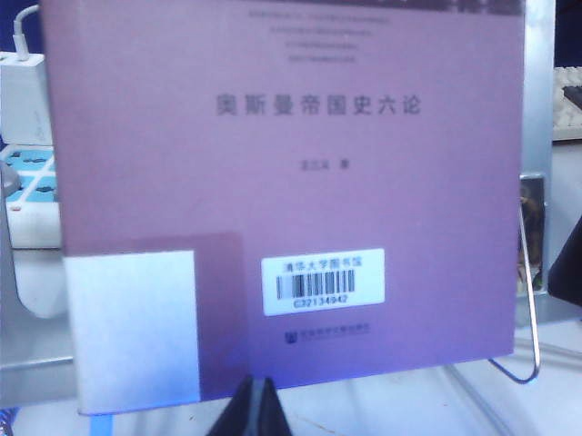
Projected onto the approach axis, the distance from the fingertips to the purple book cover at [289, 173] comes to 0.052 m.
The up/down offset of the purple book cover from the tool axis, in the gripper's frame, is 0.031 m up.
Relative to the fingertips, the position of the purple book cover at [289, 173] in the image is higher.
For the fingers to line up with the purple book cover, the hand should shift 0.006 m right.
